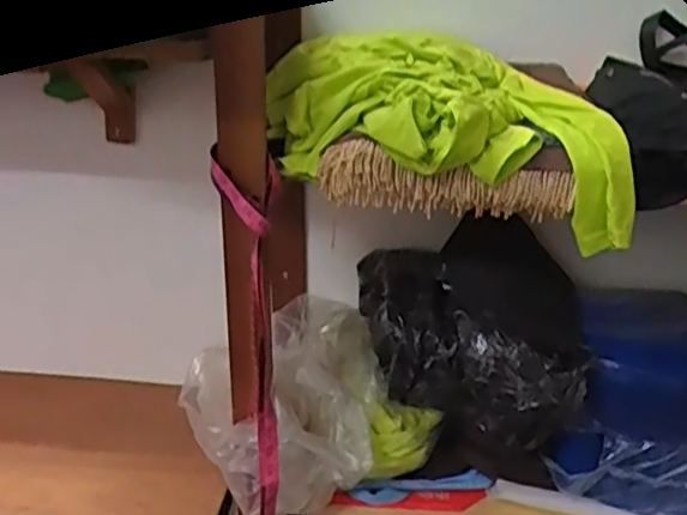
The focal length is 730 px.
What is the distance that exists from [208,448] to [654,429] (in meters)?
0.651

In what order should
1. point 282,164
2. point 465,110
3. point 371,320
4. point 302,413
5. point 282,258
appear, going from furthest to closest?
point 282,258
point 371,320
point 302,413
point 282,164
point 465,110

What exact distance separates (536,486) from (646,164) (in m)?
0.529

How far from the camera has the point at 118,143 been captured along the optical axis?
1.395 m

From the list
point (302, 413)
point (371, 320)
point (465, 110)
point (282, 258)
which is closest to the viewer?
point (465, 110)

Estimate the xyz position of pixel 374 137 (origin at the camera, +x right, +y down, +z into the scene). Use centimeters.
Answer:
(3.6, -13.9, 84.0)

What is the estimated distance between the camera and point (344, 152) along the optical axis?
33.32 inches

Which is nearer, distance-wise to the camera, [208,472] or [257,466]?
[257,466]

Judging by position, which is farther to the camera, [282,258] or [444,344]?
[282,258]

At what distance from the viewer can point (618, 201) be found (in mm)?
836

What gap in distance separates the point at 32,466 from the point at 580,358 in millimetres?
872

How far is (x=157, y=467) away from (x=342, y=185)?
0.595 meters

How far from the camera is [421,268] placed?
1.099 meters

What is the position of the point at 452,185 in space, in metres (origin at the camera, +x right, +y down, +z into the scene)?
(0.129, -0.086, 0.863)

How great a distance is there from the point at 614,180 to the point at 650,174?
0.168 feet

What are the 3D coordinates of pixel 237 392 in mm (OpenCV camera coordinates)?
(-144, 185, 997)

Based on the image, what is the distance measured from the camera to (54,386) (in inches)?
54.93

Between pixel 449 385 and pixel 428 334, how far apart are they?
7.8 cm

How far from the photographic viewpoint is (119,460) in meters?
1.200

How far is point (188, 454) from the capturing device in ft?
3.873

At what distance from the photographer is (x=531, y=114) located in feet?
3.031

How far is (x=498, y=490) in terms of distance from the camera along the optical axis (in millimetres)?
1105

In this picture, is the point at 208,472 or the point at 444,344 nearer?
the point at 444,344
